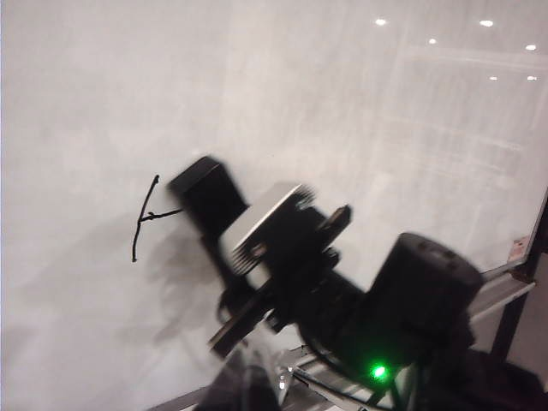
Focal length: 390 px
more remote of the dark block at pixel (205, 193) and point (119, 75) - the dark block at pixel (205, 193)
point (69, 88)/point (241, 152) closer to camera - point (69, 88)
3D distance between the black scribble at pixel (141, 219) and the dark block at pixel (205, 193) - 6.0 cm
point (92, 276) depth from viewpoint - 33.2 cm
